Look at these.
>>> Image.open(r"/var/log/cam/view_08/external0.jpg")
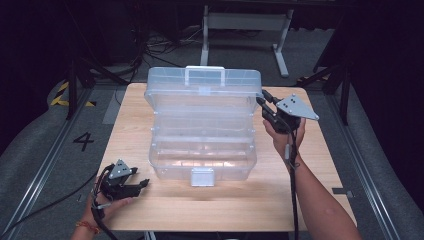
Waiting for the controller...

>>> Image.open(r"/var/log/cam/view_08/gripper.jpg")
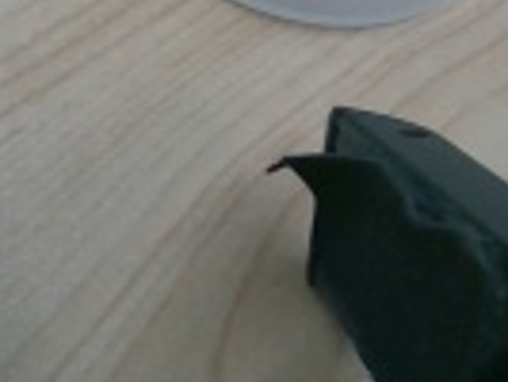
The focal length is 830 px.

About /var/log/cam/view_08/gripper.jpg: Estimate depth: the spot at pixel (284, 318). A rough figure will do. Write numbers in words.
One hundred twelve millimetres
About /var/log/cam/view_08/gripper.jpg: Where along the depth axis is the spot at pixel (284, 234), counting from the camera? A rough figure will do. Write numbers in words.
One hundred seventeen millimetres
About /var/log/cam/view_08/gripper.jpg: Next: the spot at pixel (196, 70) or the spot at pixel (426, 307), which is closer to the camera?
The spot at pixel (426, 307)
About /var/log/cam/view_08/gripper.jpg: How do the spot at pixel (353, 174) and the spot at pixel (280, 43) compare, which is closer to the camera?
The spot at pixel (353, 174)
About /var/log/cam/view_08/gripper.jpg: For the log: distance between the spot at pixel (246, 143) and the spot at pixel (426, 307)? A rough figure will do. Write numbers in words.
Forty-five millimetres
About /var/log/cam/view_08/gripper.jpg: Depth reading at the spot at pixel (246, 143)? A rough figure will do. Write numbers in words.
One hundred twenty-two millimetres
